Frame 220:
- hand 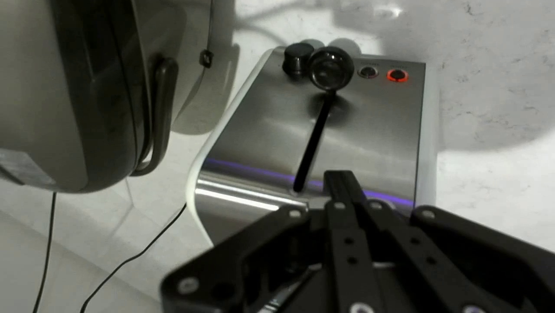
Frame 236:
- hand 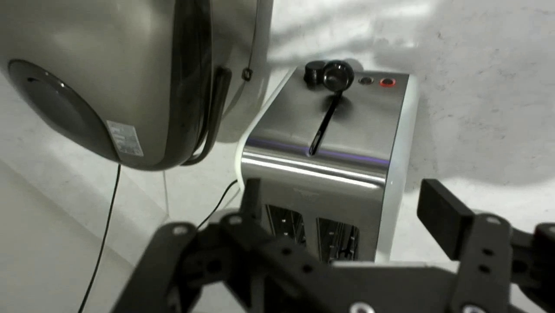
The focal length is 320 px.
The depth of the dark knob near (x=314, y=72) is 13.7 in.
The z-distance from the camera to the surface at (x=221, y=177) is 26.3 in.
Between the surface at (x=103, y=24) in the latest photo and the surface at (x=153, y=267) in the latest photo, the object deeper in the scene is the surface at (x=103, y=24) in the latest photo.
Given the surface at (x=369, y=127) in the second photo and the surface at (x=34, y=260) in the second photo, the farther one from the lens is the surface at (x=34, y=260) in the second photo.
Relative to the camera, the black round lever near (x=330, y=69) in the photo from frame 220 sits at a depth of 8.5 in.
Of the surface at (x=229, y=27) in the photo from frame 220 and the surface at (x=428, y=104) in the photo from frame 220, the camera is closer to the surface at (x=428, y=104) in the photo from frame 220.
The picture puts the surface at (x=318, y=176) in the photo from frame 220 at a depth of 7.7 in.
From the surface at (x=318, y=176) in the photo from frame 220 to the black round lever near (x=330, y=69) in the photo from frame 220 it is 3.0 in.
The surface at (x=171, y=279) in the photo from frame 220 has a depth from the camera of 3.4 in.
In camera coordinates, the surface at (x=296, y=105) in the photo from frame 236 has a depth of 13.0 in.
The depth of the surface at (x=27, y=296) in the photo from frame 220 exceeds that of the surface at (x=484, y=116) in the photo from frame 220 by 11.6 in.
